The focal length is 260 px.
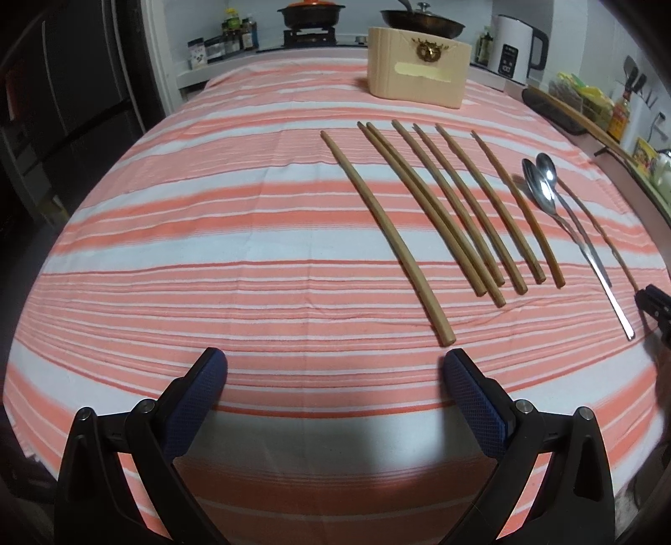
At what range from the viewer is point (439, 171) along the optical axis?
0.640ft

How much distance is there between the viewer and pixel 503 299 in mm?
123

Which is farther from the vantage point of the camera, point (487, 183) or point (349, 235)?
point (487, 183)

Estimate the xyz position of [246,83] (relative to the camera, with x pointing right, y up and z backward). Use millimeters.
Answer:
(-194, 436, -438)

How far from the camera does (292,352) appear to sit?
0.112m

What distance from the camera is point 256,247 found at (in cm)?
15.0

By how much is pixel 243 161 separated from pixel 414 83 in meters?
0.301

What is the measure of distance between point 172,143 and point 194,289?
264mm

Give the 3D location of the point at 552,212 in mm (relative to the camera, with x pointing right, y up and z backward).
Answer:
(206, 61, -173)

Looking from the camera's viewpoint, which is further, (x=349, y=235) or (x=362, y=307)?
(x=349, y=235)

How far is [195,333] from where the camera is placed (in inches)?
4.62

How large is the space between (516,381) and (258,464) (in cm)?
12.5

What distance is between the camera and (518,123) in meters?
0.329

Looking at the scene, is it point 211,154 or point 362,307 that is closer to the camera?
point 362,307

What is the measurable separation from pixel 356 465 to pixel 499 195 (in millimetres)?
223

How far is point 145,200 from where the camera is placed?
0.626ft

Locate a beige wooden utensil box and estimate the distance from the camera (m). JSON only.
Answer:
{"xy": [417, 79], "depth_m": 0.299}

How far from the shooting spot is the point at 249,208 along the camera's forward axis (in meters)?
0.172
